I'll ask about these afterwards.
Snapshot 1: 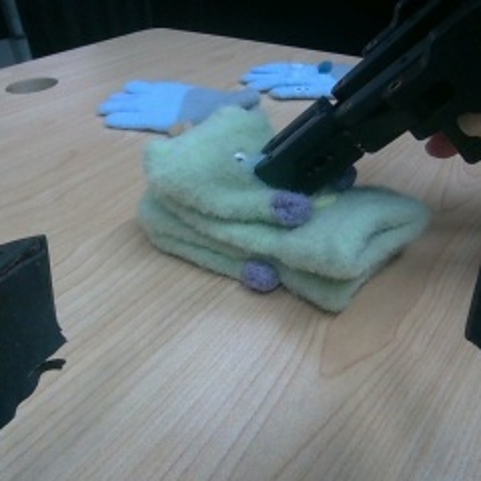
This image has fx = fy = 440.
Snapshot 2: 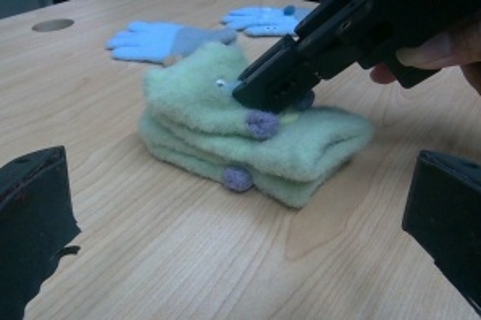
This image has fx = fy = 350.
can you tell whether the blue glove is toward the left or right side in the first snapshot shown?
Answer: Left
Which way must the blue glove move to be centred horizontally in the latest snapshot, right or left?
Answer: Right
